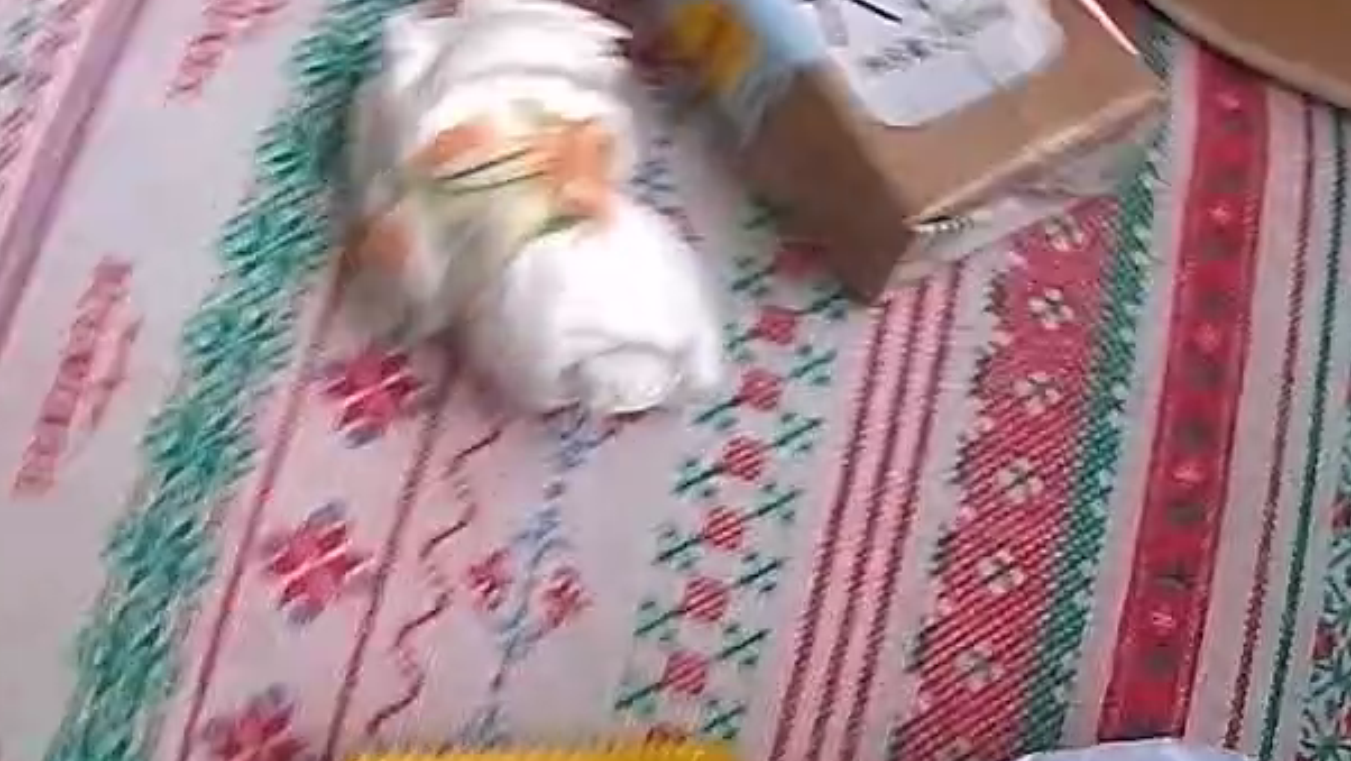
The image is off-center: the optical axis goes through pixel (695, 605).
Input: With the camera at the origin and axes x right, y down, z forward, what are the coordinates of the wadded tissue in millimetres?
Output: (-19, -51, 177)
